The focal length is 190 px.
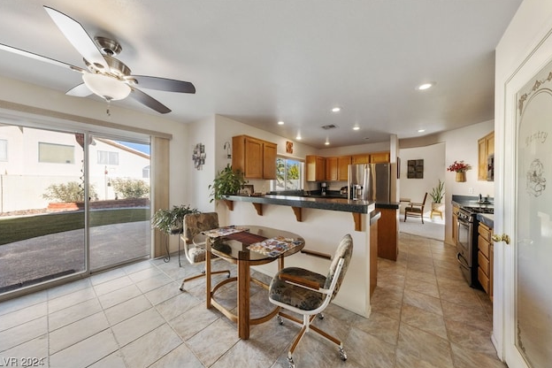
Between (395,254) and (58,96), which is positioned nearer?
(58,96)

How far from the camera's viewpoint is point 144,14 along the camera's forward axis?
4.24ft

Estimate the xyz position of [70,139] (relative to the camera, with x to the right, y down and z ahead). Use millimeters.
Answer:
(-2884, -625, 2688)

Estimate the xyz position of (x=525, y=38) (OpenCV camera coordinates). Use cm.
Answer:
(154, -90, 117)

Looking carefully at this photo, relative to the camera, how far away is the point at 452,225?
3.99m

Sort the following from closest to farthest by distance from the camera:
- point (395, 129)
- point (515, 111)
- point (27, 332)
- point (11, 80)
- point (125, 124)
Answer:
point (515, 111), point (27, 332), point (11, 80), point (125, 124), point (395, 129)

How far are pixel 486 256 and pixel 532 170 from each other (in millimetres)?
1528

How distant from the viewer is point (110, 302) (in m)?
2.15

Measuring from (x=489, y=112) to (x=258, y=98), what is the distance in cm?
377

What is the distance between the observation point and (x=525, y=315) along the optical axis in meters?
1.23

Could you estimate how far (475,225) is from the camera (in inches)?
94.7

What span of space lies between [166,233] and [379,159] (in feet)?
17.0

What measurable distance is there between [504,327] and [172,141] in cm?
463

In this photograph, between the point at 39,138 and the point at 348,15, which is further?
the point at 39,138

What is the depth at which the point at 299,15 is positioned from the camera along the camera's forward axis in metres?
1.29

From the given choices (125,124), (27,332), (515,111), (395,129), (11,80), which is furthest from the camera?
(395,129)

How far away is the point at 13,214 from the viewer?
2.34 meters

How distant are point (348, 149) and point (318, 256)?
488cm

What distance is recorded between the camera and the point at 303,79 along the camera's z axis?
2.14 meters

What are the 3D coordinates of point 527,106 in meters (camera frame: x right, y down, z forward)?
(1.59, -0.49, 1.20)

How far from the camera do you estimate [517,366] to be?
1260mm

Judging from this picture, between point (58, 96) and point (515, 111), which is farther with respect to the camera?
point (58, 96)

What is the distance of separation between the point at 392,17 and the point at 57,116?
3.70 metres
